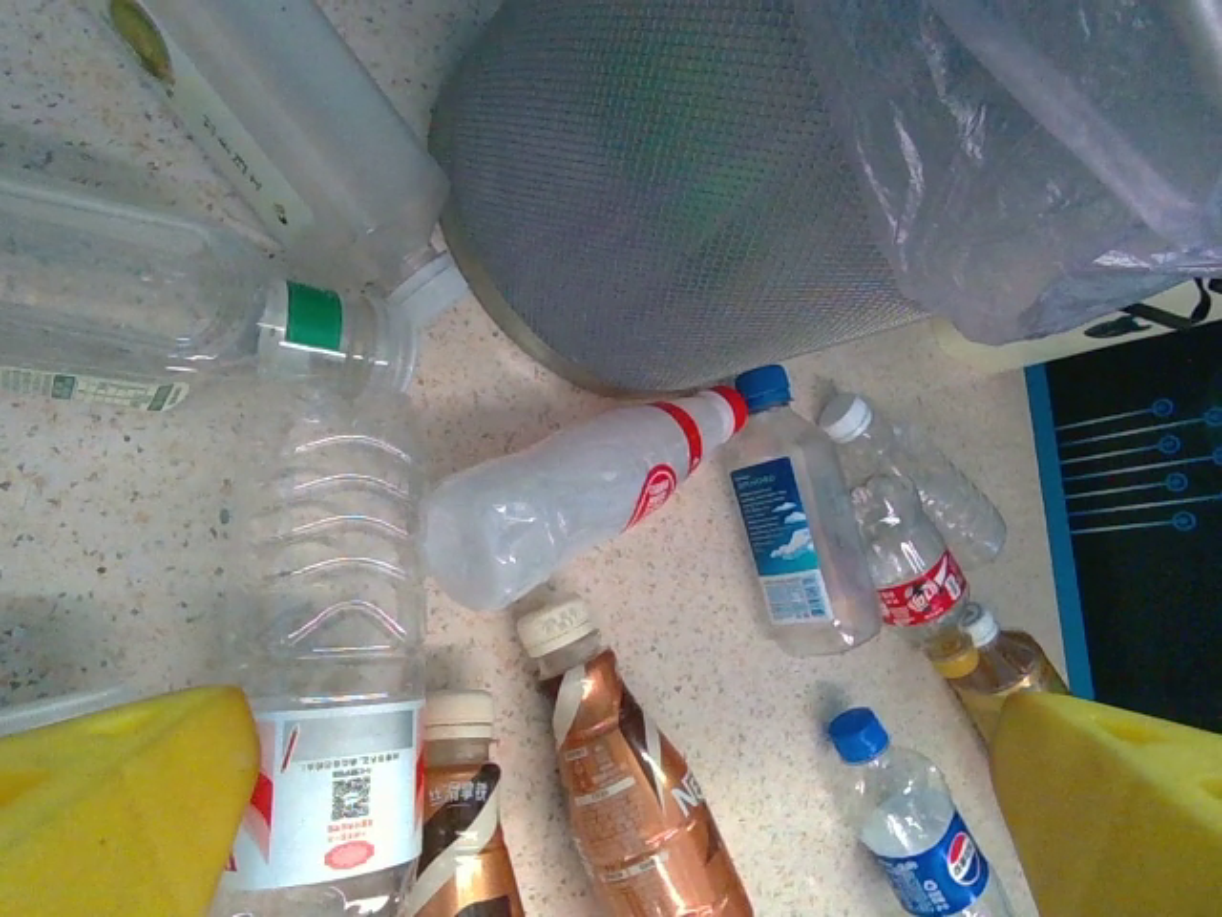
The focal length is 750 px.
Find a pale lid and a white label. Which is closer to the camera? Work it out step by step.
Pale lid: at (558, 625), depth ≈ 31.6 cm
White label: at (333, 812), depth ≈ 21.8 cm
Depths: 21.8 < 31.6
Closer to the camera: white label
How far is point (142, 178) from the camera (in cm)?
27.6
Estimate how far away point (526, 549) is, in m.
0.282
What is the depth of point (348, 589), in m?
0.235
